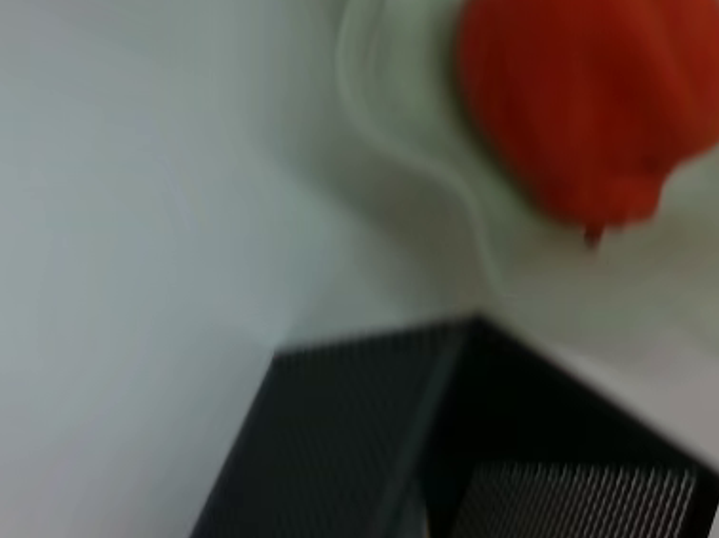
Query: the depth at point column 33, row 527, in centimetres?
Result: 29.9 centimetres.
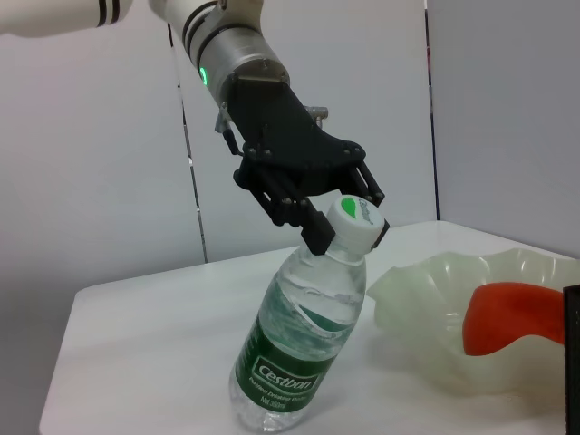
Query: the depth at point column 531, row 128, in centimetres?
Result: 71.8 centimetres.
